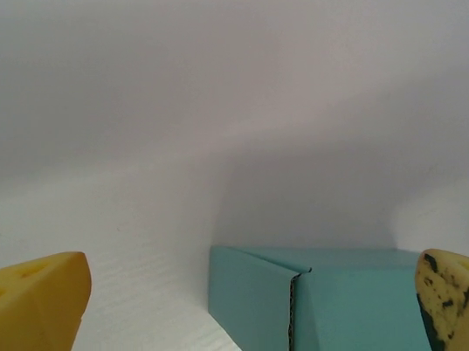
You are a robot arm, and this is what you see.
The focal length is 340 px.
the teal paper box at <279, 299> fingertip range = 0.048 meters.
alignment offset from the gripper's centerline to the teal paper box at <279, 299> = Right: 0.010 meters / down: 0.040 meters.
